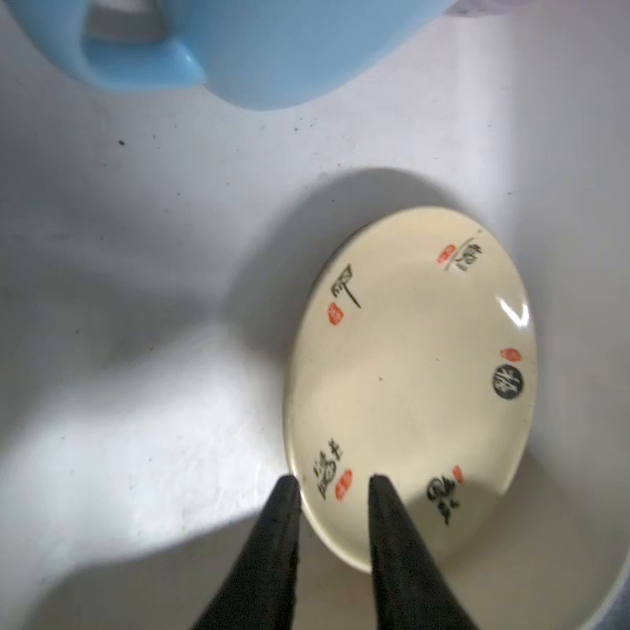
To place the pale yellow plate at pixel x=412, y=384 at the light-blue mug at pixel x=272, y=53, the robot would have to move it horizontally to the left in the image.
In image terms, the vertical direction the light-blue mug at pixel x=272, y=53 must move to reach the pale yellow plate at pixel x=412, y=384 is down.
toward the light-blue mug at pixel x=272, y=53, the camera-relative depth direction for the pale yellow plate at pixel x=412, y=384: closer
